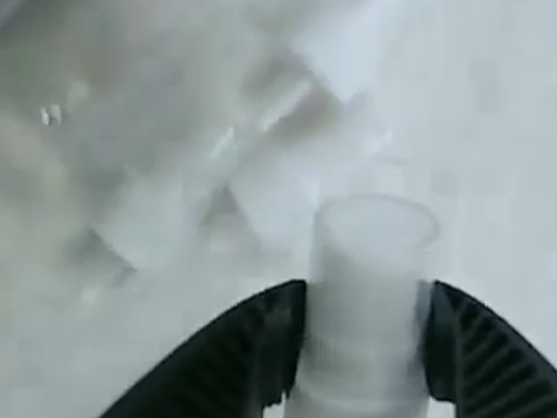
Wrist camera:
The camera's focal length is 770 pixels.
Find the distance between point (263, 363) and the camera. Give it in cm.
Approx. 11.8 cm
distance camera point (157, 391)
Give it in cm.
Approx. 10.7 cm
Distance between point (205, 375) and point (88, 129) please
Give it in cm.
Approx. 12.4 cm
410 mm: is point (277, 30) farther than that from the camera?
Nope
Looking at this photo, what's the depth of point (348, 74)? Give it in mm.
Approx. 211 mm
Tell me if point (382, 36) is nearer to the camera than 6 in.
Nope
